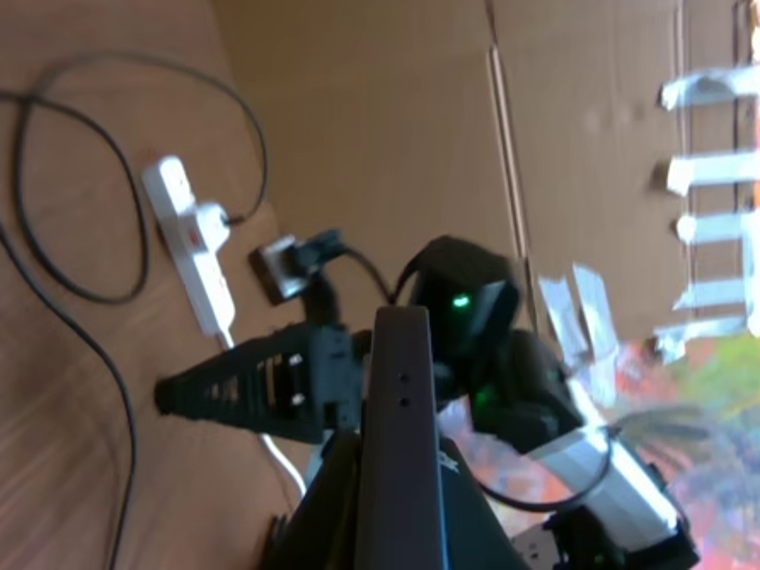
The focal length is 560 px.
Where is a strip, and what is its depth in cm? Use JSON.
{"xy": [719, 169], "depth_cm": 96.3}
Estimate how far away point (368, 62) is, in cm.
91.2
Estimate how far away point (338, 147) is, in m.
0.965
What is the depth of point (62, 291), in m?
0.437
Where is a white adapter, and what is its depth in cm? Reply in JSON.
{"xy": [193, 227], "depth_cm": 59.1}
